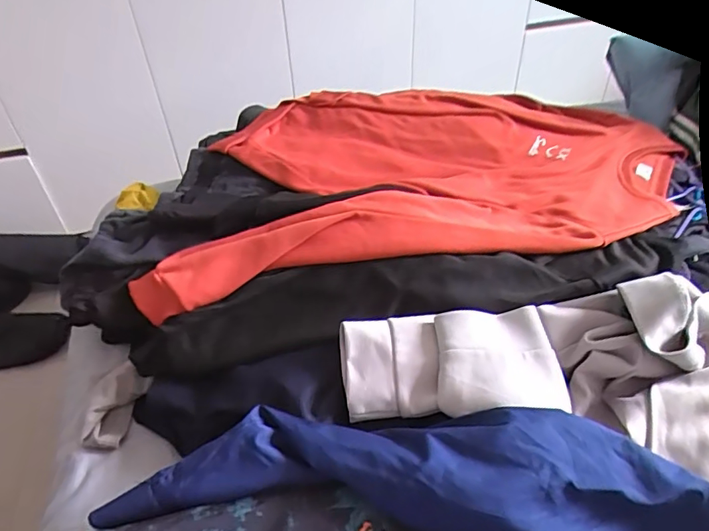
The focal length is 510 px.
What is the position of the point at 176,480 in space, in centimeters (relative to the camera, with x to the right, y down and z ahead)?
(-15.2, 18.4, 43.2)

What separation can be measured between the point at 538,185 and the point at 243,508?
0.57 metres

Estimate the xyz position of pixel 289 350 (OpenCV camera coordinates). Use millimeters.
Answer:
(-73, 94, 562)

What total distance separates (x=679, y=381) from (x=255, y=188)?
60.2 centimetres

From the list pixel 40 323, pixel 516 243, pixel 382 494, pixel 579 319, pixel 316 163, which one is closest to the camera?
pixel 382 494

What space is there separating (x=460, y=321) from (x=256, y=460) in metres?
0.24

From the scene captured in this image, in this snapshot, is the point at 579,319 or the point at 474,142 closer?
the point at 579,319

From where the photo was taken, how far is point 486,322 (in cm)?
52.1

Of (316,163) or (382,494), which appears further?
(316,163)

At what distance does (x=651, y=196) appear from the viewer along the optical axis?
70.9 centimetres

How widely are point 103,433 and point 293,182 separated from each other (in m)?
0.43

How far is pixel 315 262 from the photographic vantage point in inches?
24.26

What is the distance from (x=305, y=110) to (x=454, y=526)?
0.72 metres

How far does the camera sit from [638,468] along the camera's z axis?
432 mm

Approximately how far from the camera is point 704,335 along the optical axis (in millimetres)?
543

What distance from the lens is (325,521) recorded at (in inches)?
16.88

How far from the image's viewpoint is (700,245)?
64.6 centimetres

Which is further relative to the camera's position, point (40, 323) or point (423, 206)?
point (40, 323)

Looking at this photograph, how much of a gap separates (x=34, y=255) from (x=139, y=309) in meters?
1.03

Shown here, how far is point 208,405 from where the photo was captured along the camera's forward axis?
54.1cm

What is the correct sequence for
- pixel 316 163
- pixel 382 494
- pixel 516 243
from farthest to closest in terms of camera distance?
1. pixel 316 163
2. pixel 516 243
3. pixel 382 494

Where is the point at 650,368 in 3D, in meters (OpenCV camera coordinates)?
(0.312, 0.108, 0.532)

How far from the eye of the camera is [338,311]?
57.6cm
